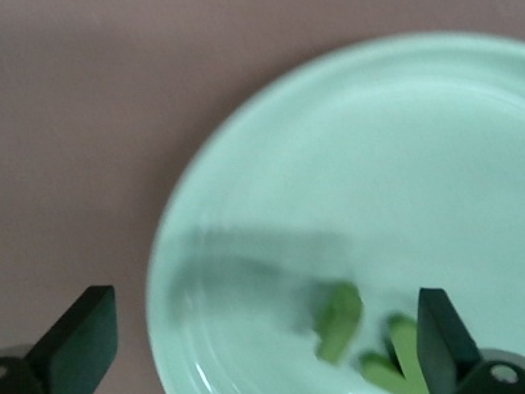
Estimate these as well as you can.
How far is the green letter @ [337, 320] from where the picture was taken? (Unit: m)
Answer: 0.194 m
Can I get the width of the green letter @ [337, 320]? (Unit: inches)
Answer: 0.7 in
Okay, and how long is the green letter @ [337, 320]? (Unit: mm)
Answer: 29 mm
